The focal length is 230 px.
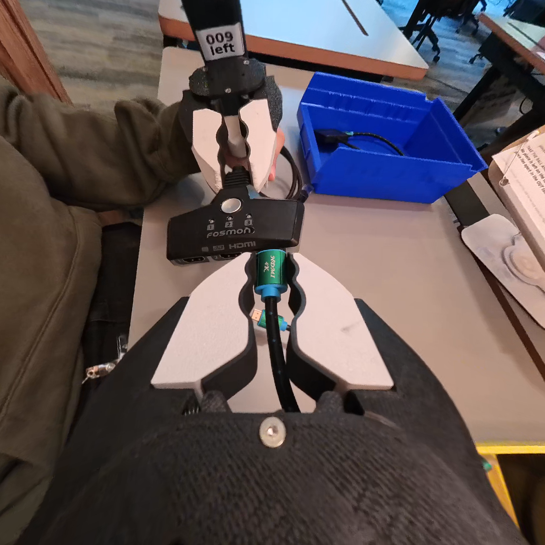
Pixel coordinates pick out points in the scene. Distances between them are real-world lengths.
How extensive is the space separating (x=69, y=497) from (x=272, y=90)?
27.0 centimetres

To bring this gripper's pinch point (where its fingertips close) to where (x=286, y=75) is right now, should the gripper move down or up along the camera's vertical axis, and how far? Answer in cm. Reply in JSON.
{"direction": "up", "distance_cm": 50.8}

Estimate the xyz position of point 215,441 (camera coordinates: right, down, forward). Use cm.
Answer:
(-1.2, 3.6, 4.9)

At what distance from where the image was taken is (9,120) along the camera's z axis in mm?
257

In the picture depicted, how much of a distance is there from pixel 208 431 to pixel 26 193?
31.4cm

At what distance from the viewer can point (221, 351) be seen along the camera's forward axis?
72 millimetres

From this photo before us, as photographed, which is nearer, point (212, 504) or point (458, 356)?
point (212, 504)

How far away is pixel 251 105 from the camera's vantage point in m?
0.204

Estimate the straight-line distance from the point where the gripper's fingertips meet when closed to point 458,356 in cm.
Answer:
36.1

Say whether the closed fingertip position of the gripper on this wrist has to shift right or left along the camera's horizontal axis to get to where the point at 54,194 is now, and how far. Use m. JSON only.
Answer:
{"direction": "left", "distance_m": 0.295}

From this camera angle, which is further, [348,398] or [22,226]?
[22,226]

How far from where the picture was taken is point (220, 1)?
0.176m

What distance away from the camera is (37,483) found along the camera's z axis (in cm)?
20.3

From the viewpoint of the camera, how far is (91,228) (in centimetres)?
30.0

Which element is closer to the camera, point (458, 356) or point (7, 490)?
point (7, 490)

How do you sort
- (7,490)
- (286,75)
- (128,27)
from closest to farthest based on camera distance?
(7,490) → (286,75) → (128,27)

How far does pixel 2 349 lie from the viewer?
0.191 metres

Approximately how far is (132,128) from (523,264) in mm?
689

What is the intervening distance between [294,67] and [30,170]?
0.708 m

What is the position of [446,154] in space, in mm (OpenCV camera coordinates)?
(347, -235, 456)

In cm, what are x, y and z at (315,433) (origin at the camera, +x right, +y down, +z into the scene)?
(0.9, 3.5, 5.0)

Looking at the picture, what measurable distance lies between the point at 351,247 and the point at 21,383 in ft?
1.383

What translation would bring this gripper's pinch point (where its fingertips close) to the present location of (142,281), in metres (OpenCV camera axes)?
(-0.167, 0.019, 0.150)

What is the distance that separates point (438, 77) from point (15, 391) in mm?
4063

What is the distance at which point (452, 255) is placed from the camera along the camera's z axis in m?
0.429

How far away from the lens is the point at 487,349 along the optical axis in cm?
35.4

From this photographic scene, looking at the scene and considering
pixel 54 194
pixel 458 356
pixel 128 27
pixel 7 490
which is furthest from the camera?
pixel 128 27
